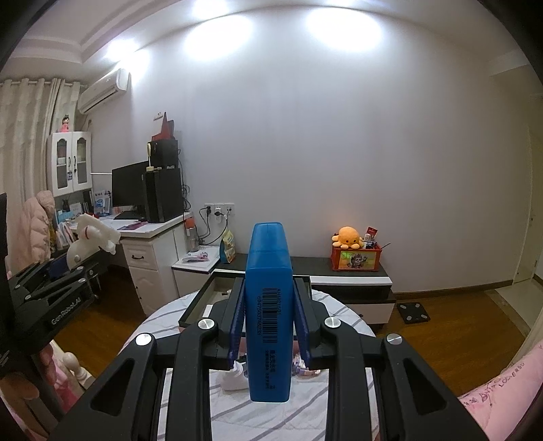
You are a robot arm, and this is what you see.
the blue rectangular case at [269, 305] depth estimate	3.8 in.
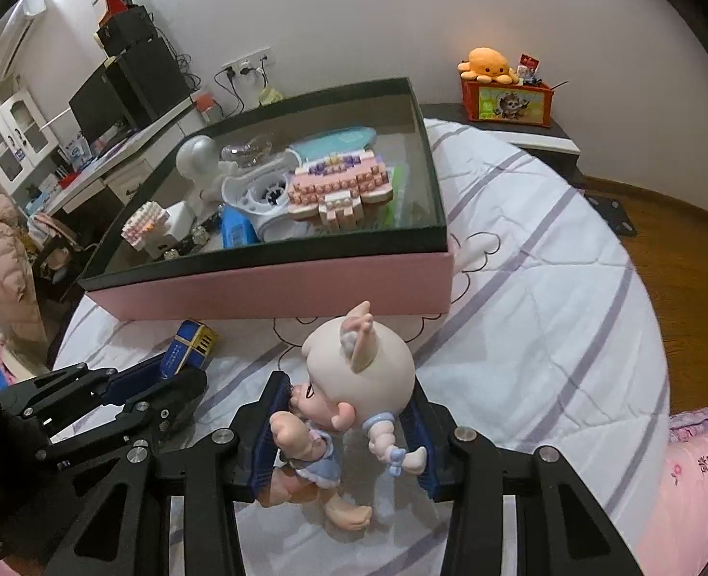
the desk at [121, 168] depth estimate	31.7 in.
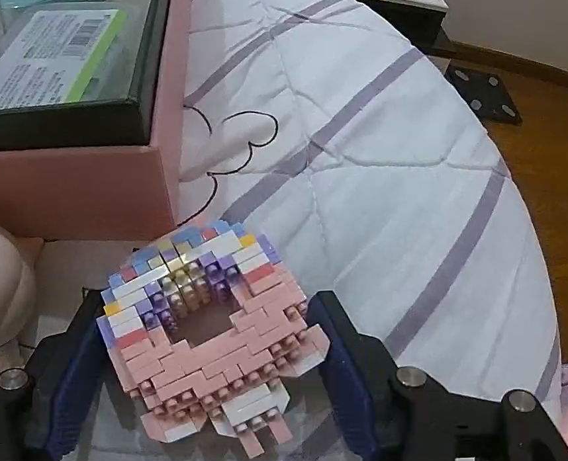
the spot at [226, 214] depth estimate	5.2 in.
